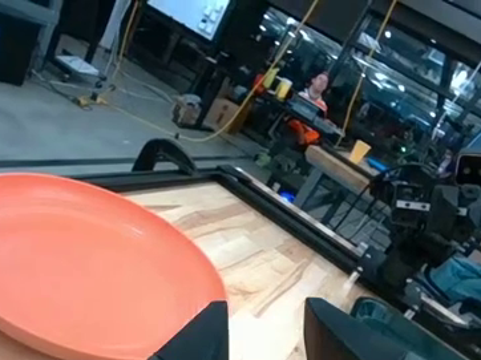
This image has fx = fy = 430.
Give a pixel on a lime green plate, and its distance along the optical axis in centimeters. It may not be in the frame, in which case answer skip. skip
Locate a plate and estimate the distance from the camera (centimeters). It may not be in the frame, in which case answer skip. (63, 286), 36.1 cm
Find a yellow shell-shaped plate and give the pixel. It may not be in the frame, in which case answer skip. skip
